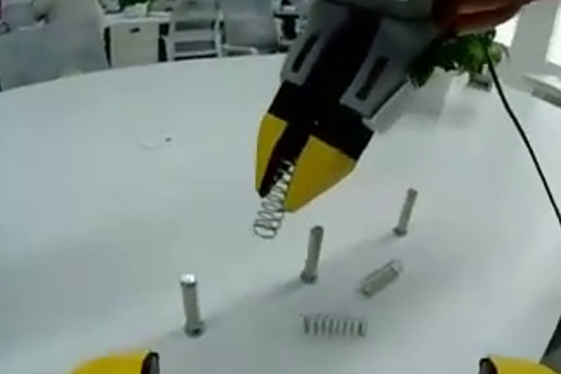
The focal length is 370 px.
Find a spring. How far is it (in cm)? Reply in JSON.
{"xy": [318, 324], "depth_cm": 29.3}
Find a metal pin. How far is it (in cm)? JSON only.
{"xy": [410, 197], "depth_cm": 40.5}
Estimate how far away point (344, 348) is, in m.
0.28
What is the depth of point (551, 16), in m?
4.23
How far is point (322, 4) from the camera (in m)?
0.21
